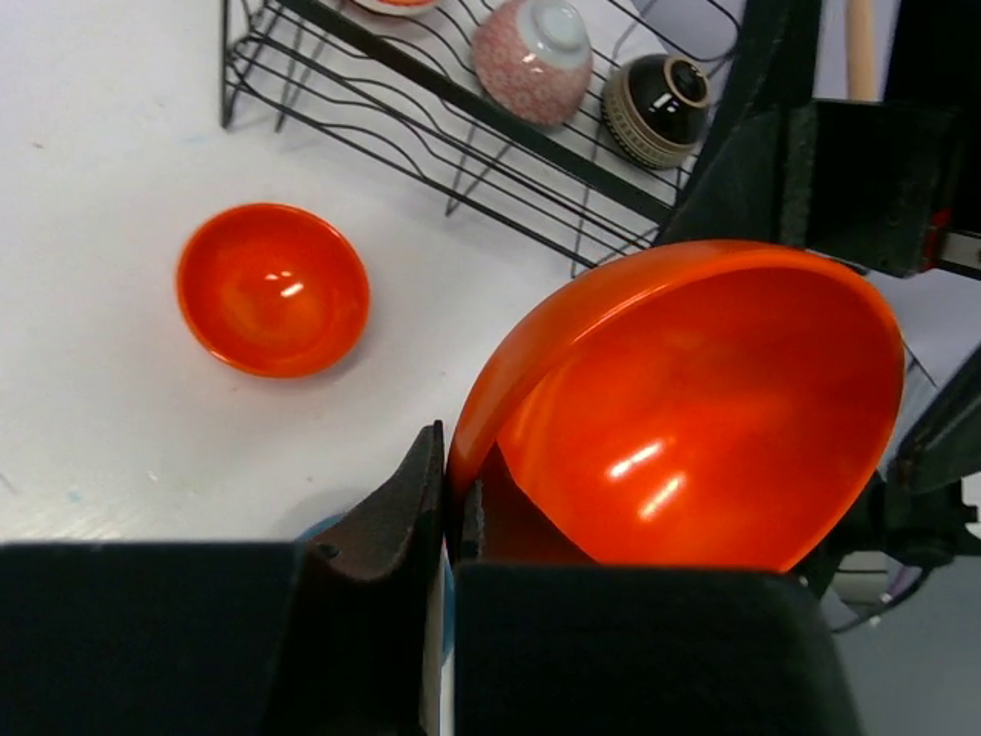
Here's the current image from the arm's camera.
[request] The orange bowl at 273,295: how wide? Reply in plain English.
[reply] Looks like 4.4 inches.
